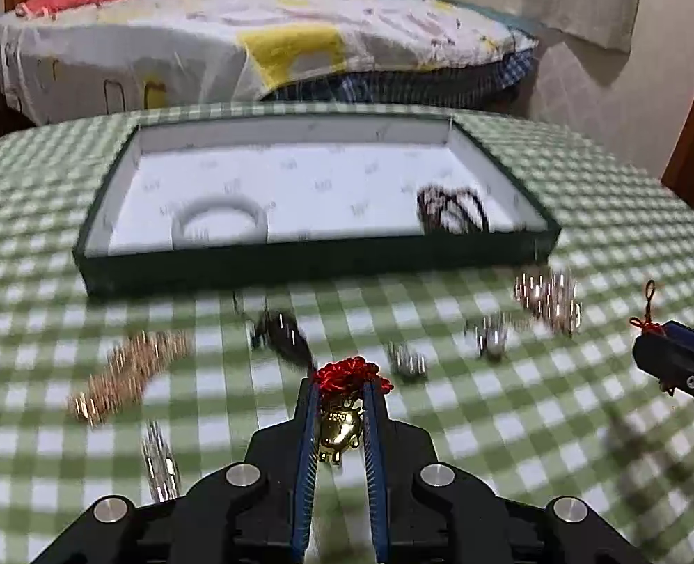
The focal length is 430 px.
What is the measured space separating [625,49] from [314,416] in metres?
1.835

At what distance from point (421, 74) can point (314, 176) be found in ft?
2.304

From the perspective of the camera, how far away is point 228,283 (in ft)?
0.833

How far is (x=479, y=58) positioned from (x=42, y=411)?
1329 millimetres

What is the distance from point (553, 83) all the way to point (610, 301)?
1.626 meters

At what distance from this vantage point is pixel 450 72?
1019 mm

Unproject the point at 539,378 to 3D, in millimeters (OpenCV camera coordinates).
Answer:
(111, 55, 227)

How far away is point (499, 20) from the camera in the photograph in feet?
4.678

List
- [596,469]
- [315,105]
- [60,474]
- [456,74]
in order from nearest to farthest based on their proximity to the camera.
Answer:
[60,474] < [596,469] < [315,105] < [456,74]

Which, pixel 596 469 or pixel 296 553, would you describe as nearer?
pixel 296 553

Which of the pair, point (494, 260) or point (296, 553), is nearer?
point (296, 553)

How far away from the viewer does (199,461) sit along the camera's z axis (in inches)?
6.78

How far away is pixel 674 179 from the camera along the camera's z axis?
1350mm

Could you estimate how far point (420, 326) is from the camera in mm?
249

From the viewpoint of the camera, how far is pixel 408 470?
0.262 ft

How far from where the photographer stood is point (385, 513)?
0.224 feet

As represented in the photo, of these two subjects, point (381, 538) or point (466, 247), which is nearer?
point (381, 538)

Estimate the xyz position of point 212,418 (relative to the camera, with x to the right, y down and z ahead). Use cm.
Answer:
(-6.4, 6.5, 19.0)

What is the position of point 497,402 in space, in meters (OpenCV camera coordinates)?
(0.080, 0.064, 0.213)

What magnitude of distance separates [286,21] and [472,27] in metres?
0.889

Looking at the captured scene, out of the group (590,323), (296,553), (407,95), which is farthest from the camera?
(407,95)

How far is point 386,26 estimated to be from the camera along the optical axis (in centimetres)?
89.2
